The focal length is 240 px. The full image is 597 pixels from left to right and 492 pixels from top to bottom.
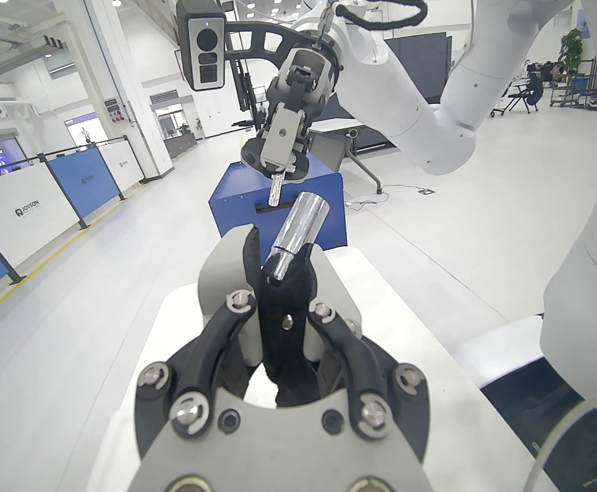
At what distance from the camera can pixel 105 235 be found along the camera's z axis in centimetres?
307.3

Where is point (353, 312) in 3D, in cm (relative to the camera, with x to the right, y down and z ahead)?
(2.1, 2.6, 9.3)

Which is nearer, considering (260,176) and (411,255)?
(260,176)

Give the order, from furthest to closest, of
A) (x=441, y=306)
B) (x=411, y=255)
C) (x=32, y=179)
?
1. (x=32, y=179)
2. (x=411, y=255)
3. (x=441, y=306)

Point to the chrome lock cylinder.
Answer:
[294,234]

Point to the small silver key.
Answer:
(276,190)

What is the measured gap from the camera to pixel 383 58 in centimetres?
29.9

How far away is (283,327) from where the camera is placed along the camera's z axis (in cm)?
10.9

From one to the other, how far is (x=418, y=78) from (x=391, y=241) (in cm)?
374.2

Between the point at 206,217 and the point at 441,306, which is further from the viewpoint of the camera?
the point at 206,217

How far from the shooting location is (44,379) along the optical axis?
1168 millimetres

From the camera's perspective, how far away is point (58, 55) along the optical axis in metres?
4.196

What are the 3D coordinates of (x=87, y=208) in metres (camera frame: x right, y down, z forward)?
(-3.501, -0.628, 3.702)

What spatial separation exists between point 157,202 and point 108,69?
9.532ft

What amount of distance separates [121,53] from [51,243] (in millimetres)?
3950

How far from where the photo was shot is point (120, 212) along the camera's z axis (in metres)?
3.951

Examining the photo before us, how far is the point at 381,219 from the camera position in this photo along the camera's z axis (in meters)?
2.248

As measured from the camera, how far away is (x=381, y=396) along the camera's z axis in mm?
64

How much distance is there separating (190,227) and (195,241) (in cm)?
44.0
